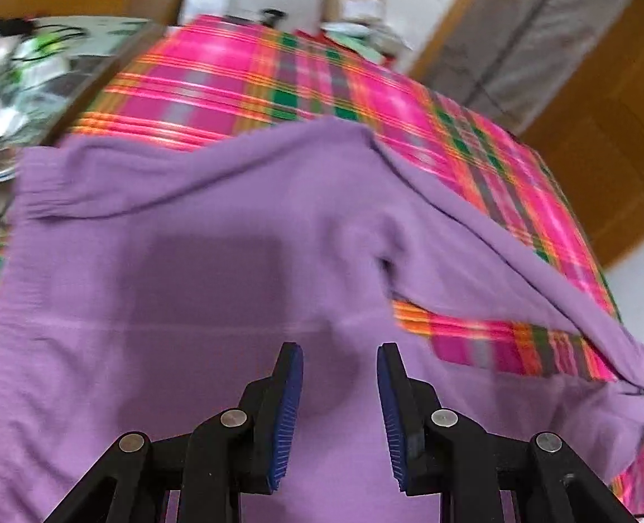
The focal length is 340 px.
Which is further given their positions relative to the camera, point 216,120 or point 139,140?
point 216,120

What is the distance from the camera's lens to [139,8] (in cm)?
68.9

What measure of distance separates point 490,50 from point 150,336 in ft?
6.059

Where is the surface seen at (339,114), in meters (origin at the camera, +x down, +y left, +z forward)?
(-0.172, -0.018, 0.378)

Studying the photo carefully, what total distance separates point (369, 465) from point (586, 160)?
5.260ft

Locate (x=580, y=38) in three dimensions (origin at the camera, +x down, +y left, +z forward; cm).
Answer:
(-118.3, -131.9, 112.4)

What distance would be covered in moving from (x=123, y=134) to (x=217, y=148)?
0.351 feet

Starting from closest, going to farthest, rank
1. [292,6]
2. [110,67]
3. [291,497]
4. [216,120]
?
[291,497] < [216,120] < [110,67] < [292,6]

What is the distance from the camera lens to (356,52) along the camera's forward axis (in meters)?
0.950

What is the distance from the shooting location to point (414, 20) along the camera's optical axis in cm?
106.6

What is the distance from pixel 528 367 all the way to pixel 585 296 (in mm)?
167

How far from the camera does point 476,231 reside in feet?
1.076

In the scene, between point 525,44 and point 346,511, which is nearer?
point 346,511

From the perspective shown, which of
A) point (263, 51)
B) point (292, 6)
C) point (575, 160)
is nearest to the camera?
point (263, 51)

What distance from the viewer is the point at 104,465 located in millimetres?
53

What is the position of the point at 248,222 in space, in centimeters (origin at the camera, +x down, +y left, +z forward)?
(-2.6, 4.9, 22.4)

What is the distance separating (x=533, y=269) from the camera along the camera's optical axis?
330 mm

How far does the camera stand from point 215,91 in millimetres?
324

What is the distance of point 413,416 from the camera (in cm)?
7.6

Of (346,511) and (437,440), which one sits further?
(346,511)

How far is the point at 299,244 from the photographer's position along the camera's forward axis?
227 mm

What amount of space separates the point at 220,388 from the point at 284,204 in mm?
139

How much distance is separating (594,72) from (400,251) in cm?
183.8
